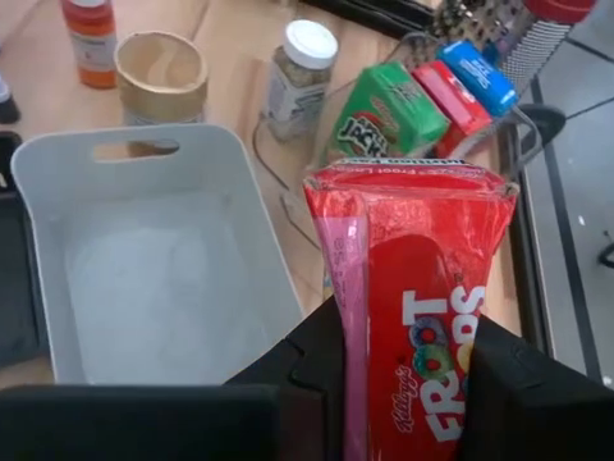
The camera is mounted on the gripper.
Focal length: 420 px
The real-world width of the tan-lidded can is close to 0.055 m.
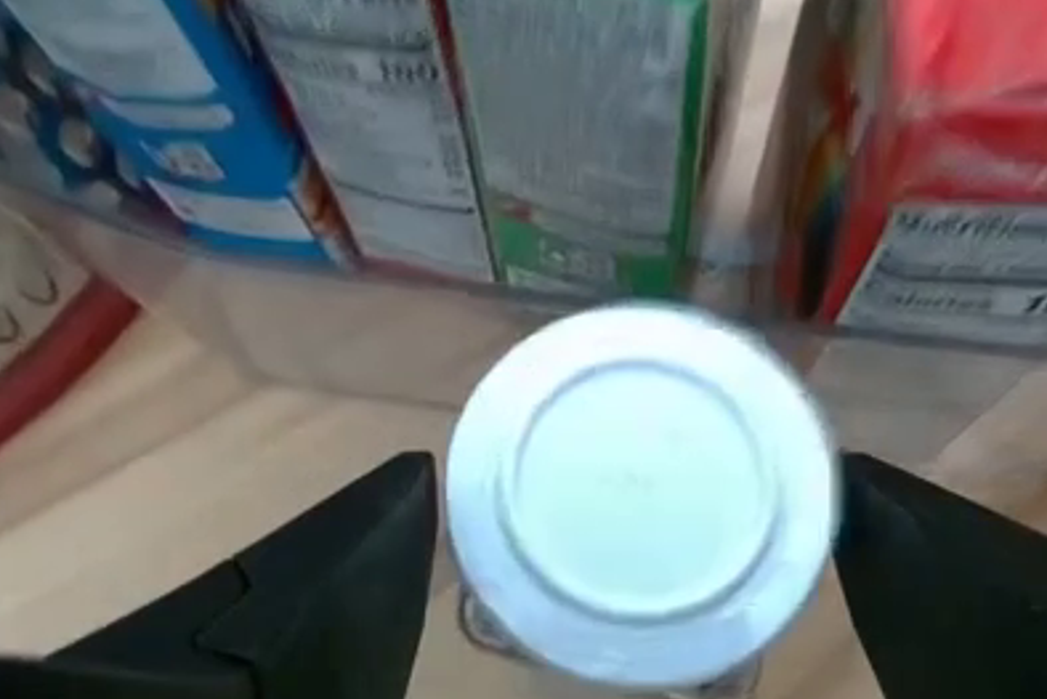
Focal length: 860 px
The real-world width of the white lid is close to 0.044 m.
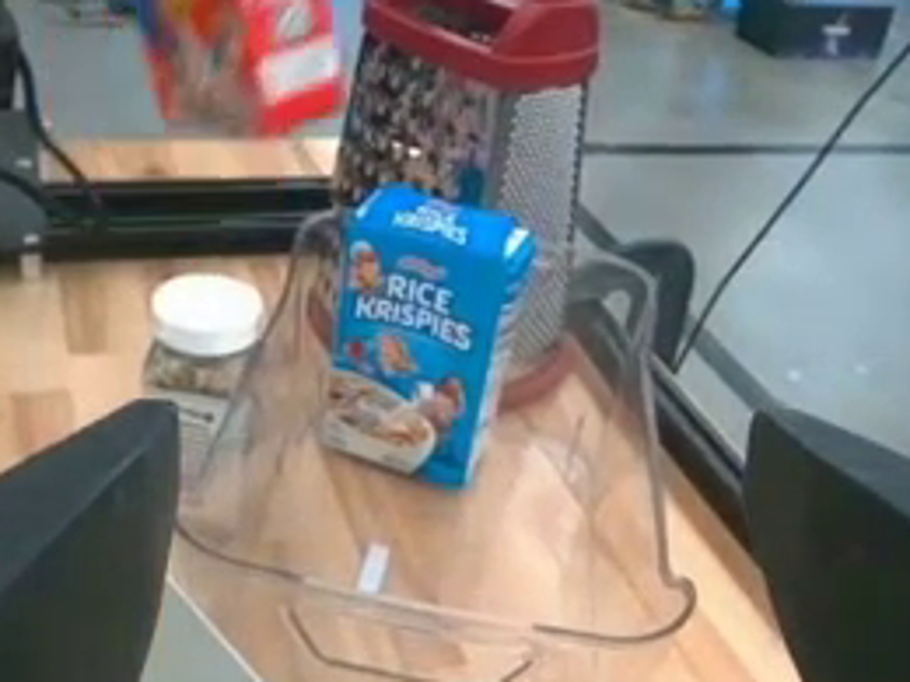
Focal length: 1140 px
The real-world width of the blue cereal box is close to 0.080 m.
